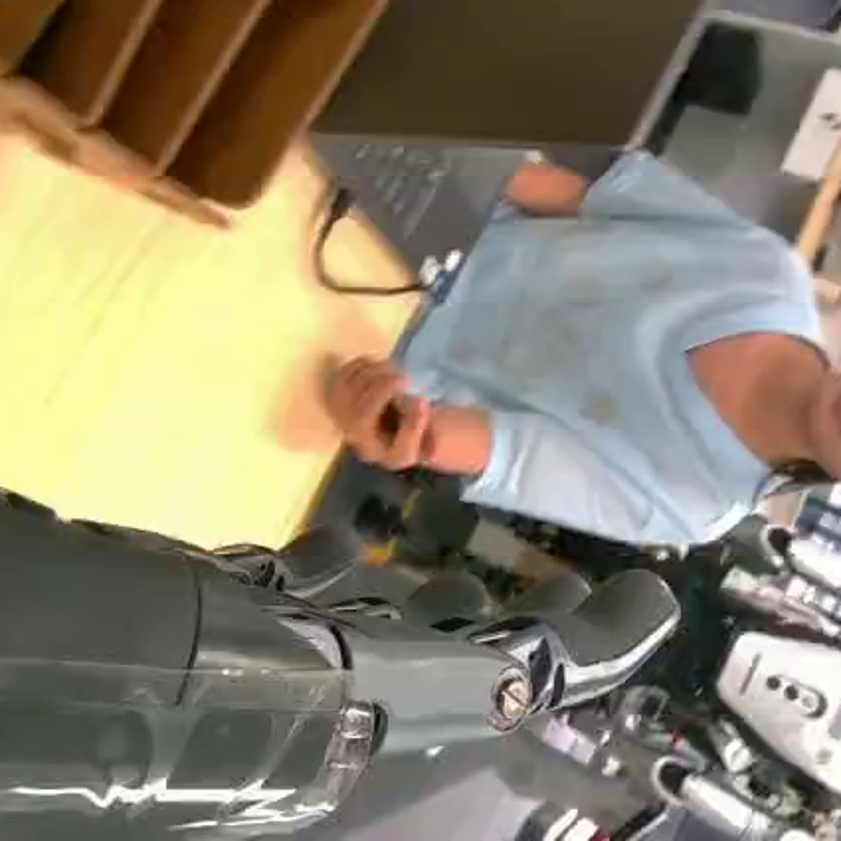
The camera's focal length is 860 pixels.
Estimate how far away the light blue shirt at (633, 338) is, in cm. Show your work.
Actual size ≈ 43.5 cm
Endpoints: (523, 513), (720, 202)
Size in the image = √((720 - 523)² + (513 - 202)²) = 368 px
Distance from the camera = focal length × actual size / size in the image = 860 × 43.5 / 368 = 101.7 cm
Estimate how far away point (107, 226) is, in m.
0.419
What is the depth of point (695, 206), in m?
1.017
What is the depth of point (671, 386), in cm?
95.6
